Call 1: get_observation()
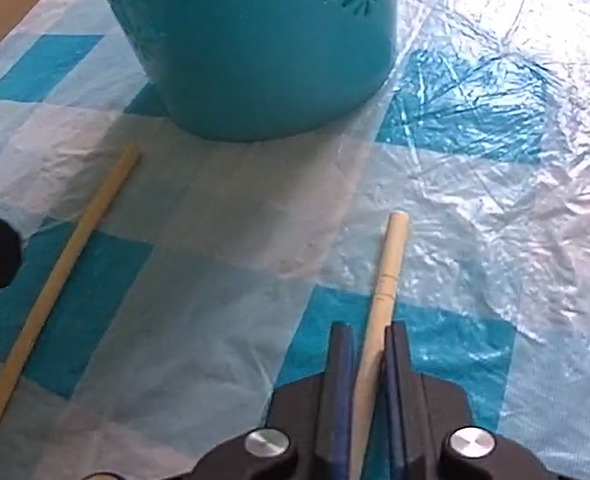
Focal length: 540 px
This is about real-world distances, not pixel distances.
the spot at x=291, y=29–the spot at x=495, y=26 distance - 4in
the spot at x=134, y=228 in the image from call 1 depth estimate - 7in
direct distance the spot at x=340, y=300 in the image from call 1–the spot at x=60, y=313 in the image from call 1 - 4in
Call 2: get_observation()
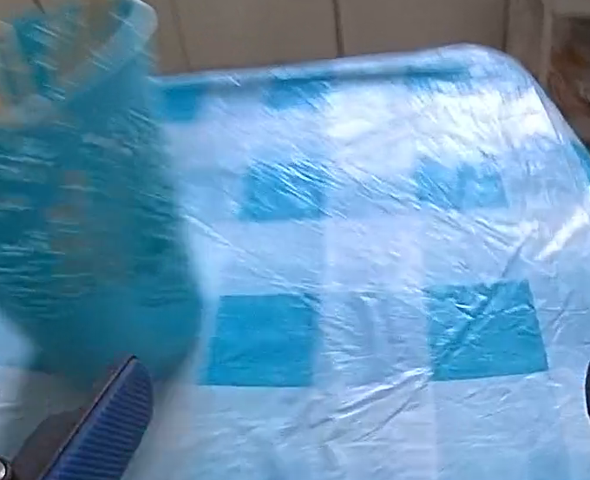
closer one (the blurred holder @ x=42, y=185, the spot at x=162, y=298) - The blurred holder @ x=42, y=185
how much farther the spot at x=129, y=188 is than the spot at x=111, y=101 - 1in
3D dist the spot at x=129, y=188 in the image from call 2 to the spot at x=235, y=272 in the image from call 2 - 5in
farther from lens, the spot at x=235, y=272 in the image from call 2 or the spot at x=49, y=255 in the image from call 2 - The spot at x=235, y=272 in the image from call 2
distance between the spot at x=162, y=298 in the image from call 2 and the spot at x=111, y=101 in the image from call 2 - 4in
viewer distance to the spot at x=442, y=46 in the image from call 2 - 43in
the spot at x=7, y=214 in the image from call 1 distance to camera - 8in
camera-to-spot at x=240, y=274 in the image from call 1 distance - 6in
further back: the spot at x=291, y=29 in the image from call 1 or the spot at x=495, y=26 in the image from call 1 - The spot at x=495, y=26 in the image from call 1
